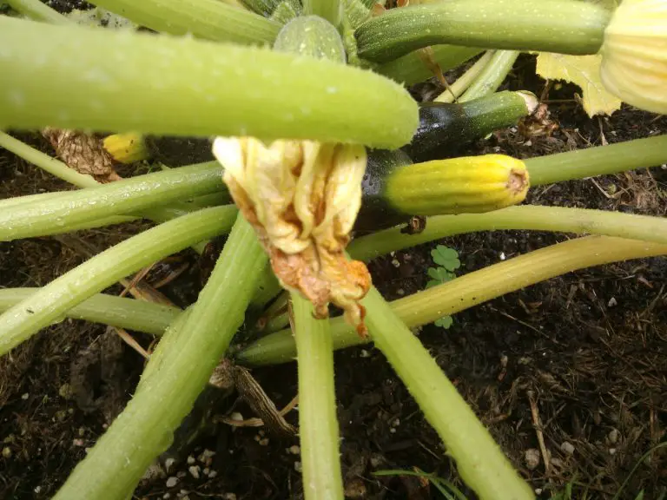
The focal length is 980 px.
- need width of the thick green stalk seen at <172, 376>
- 3.1 cm
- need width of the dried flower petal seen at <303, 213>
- 5.9 cm
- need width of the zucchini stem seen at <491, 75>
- 1.9 cm
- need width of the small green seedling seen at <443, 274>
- 2.1 cm
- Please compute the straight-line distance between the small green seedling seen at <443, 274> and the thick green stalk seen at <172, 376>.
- 26.7 cm
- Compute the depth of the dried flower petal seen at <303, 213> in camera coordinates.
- 47.9 cm
